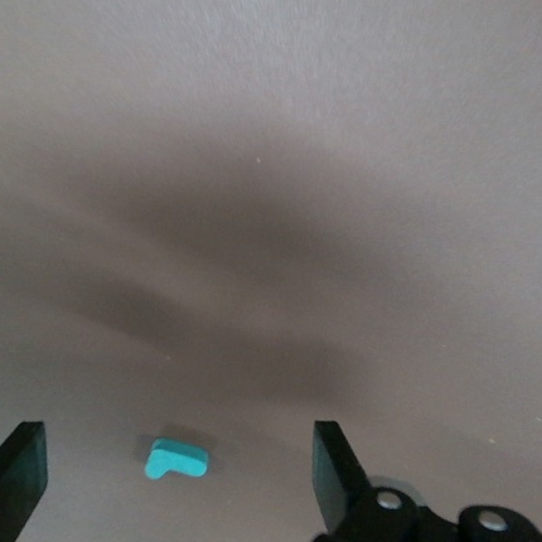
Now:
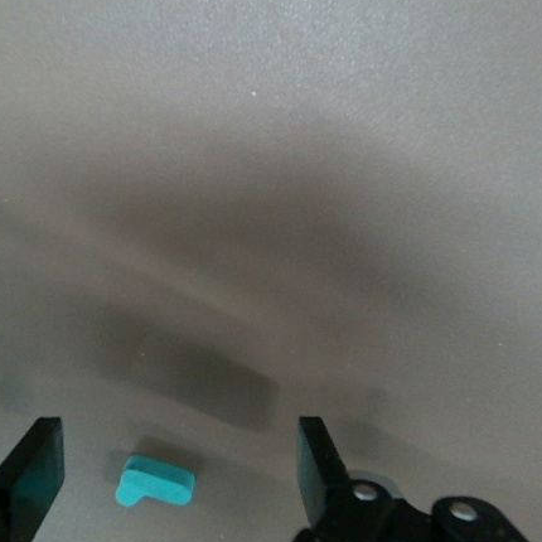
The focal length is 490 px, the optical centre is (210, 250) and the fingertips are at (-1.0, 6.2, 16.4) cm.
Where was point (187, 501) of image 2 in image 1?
[203, 472]
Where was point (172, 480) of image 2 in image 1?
[192, 455]
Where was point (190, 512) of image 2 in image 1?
[206, 482]
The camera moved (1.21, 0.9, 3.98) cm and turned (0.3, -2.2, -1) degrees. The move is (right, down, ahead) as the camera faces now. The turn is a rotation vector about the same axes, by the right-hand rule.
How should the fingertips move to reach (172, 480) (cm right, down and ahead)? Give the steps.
Match in image 1: (192, 455)
Lens distortion: small
Without the rotation = (192, 455) rotated by (-0.3, 2.2, 1) degrees = (207, 458)
Parallax in x = 207 - 172 = 35 px
Pixels from centre = 207 - 210 = -3 px
Depth = (focal length * move right - pixels from centre * move ahead) / parallax = (490 * 1.21 - (-3) * 3.98) / 35 = (592.9 - (-11.94)) / 35 = 604.84 / 35 = 17.3 cm
Right of the camera = (x - centre x) * depth / focal length = (172 - 210) * 17.3 / 490 = -1.3 cm
Down from the camera = (y - centre y) * depth / focal length = (480 - 250) * 17.3 / 490 = 8.1 cm
Offset = (right, down, depth) - fingertips = (-1.3, 8.1, 17.3) - (-1.0, 6.2, 16.4) = (-0.3, 1.9, 0.9) cm
Would the fingertips close on that exact spot? no
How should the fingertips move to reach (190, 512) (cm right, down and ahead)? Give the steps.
Match in image 1: (206, 482)
Lens distortion: small
Without the rotation = (206, 482) rotated by (-0.3, 2.2, 1) degrees = (221, 485)
Parallax in x = 221 - 190 = 31 px
Pixels from centre = 221 - 210 = 11 px
Depth = (focal length * move right - pixels from centre * move ahead) / parallax = (490 * 1.21 - 11 * 3.98) / 31 = (592.9 - 43.78) / 31 = 549.12 / 31 = 17.7 cm
Right of the camera = (x - centre x) * depth / focal length = (190 - 210) * 17.7 / 490 = -0.7 cm
Down from the camera = (y - centre y) * depth / focal length = (512 - 250) * 17.7 / 490 = 9.5 cm
Offset = (right, down, depth) - fingertips = (-0.7, 9.5, 17.7) - (-1.0, 6.2, 16.4) = (0.3, 3.3, 1.3) cm
Would the fingertips close on that exact spot? no
